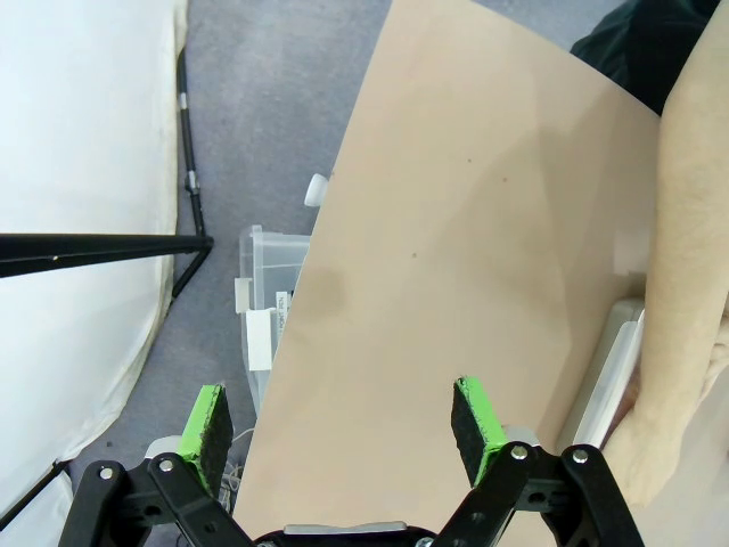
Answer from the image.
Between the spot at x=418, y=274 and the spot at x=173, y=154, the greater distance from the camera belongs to the spot at x=173, y=154.
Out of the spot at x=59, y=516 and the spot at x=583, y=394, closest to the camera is the spot at x=583, y=394.
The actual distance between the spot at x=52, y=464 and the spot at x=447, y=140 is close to 147.8 cm.
